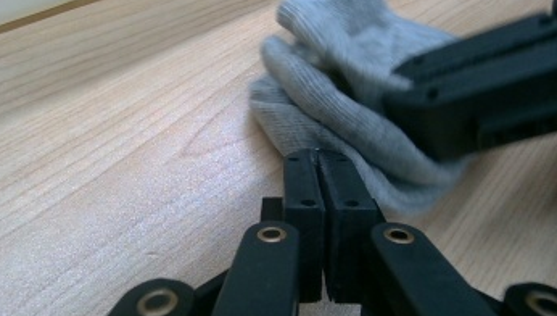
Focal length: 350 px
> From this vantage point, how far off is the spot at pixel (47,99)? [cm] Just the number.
12
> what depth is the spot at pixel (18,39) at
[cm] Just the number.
13
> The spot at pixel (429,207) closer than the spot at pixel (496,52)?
no
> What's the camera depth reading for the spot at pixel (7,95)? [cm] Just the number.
12
